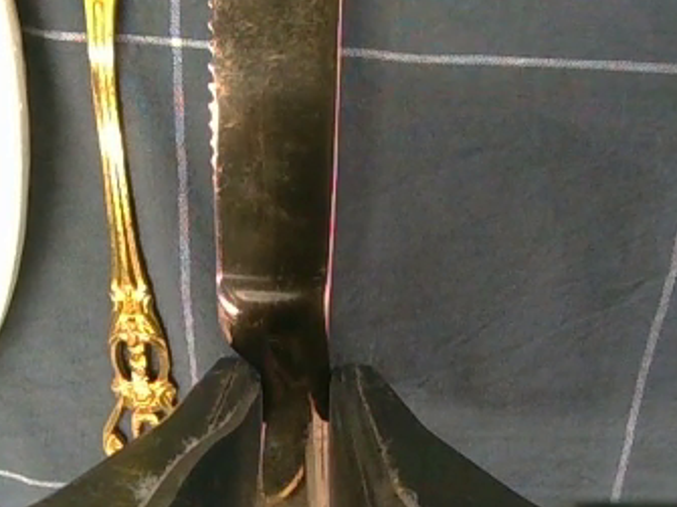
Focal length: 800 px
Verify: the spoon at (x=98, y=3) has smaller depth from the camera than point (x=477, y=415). Yes
